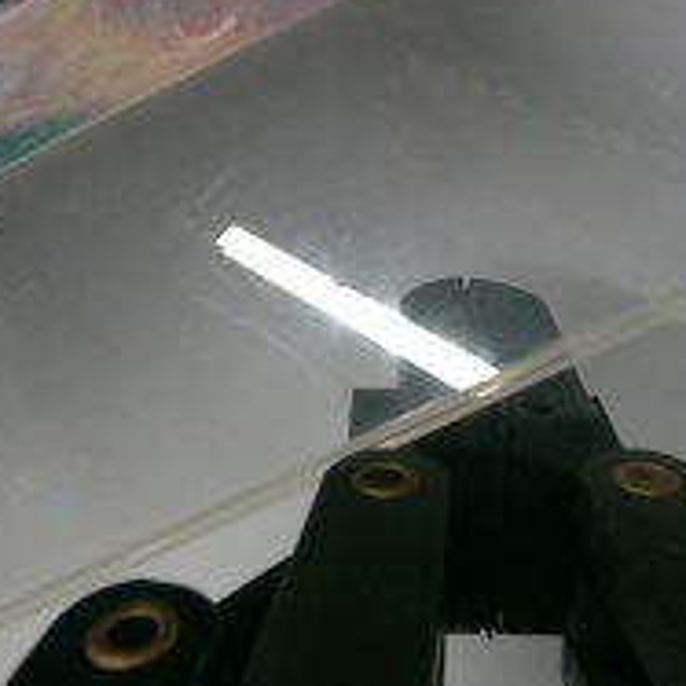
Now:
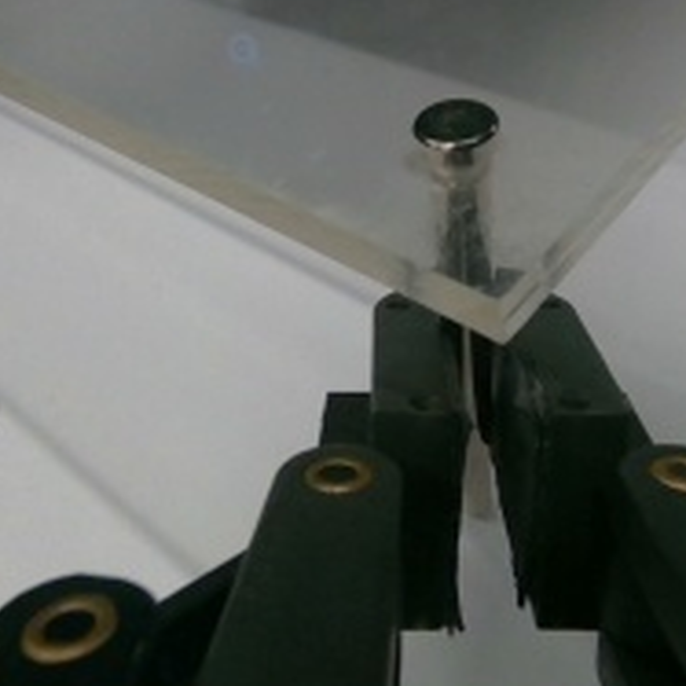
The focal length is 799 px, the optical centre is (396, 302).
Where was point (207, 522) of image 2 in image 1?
out of view
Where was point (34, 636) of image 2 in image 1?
on the gripper
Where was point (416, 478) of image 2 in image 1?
on the gripper
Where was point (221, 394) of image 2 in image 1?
hidden
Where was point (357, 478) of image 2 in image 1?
on the gripper
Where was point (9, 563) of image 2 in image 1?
out of view
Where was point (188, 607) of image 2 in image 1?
on the gripper
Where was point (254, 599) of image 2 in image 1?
on the gripper
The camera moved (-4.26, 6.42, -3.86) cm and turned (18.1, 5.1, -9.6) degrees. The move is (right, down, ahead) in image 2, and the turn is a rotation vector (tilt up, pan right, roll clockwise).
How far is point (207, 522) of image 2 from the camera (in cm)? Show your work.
In image 1: out of view, so can't triangulate
Depth by eye: about 13.2 cm
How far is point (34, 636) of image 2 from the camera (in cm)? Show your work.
In image 1: it moves with the camera, so can't triangulate
Depth by eye: about 5.6 cm
